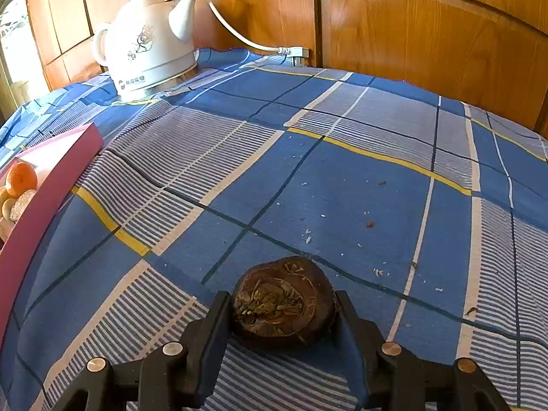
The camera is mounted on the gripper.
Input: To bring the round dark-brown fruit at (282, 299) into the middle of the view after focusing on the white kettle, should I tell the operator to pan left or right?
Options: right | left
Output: right
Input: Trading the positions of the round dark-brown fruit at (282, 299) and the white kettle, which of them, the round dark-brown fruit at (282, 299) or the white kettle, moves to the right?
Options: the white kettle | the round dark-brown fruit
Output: the white kettle
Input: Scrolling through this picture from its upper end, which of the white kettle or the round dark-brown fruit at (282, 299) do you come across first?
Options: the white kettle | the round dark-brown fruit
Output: the white kettle
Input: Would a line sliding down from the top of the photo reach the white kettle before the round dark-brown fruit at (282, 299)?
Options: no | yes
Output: yes
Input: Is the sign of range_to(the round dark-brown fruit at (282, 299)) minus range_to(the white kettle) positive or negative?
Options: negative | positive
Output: negative
